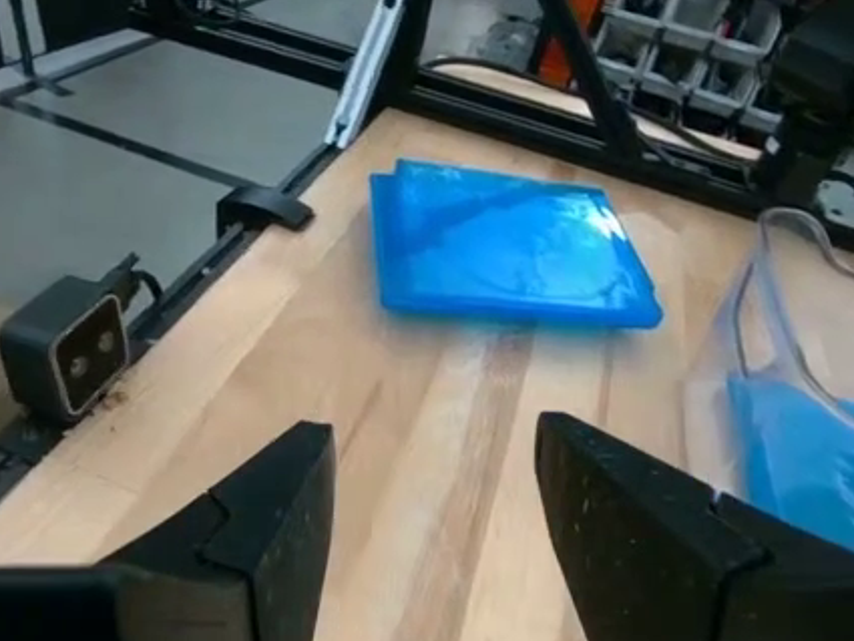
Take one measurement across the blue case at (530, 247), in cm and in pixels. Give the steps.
Actual size ≈ 17.8 cm
Endpoints: (375, 233), (637, 258)
Apparent size = sqrt((637 - 375)^2 + (258 - 233)^2) = 263 px
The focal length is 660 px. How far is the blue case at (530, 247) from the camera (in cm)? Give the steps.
Depth = focal length * actual size / apparent size = 660 * 17.8 / 263 = 44.7 cm
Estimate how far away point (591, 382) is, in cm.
36.7
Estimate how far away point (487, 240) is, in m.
0.43
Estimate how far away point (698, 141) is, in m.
0.62
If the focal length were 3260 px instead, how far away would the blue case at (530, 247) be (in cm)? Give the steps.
Depth = focal length * actual size / apparent size = 3260 * 17.8 / 263 = 220.6 cm
